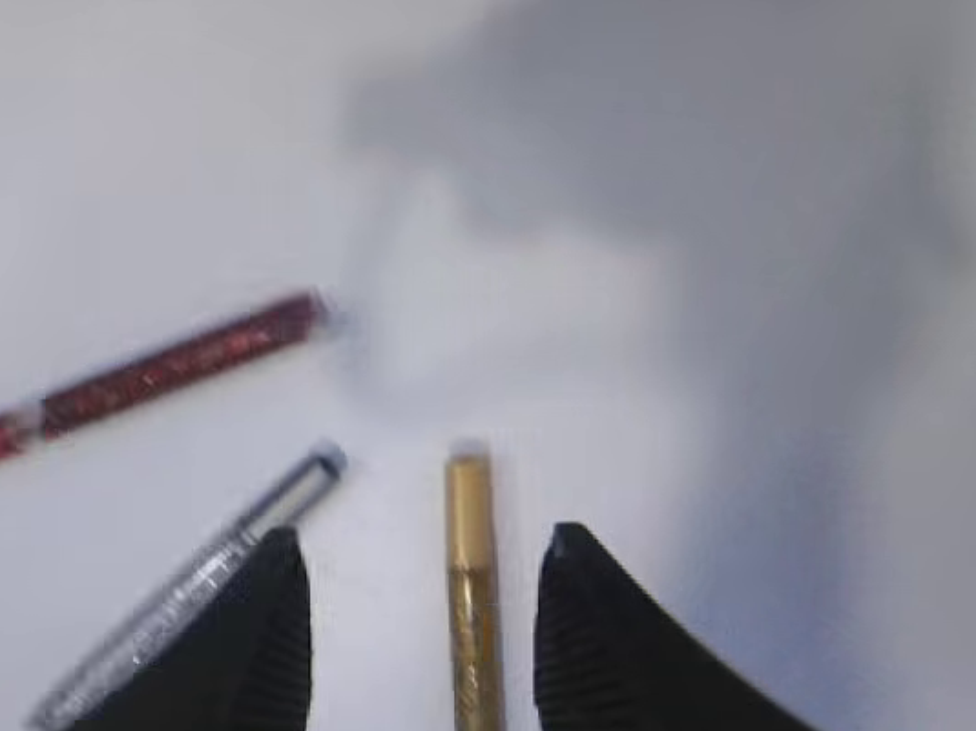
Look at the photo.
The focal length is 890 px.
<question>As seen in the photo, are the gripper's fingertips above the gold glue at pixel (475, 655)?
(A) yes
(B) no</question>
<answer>(A)</answer>
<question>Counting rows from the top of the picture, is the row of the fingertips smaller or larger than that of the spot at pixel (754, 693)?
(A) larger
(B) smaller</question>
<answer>(B)</answer>
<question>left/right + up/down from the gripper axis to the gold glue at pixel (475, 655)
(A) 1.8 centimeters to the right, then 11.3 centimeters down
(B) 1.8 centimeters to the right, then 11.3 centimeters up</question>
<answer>(A)</answer>
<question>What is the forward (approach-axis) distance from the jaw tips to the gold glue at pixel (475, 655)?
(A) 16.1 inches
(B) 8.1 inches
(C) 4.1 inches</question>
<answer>(C)</answer>
